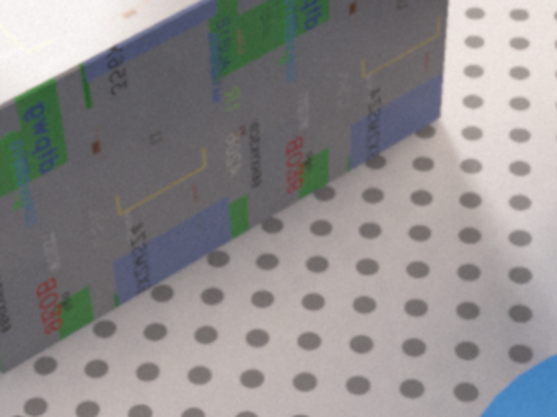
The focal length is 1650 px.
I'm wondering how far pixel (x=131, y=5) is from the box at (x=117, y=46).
0.015 meters.
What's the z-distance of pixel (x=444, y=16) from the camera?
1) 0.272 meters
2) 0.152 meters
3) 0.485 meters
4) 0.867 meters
3
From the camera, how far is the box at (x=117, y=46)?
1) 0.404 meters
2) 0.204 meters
1
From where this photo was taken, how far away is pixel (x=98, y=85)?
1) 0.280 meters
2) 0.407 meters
2
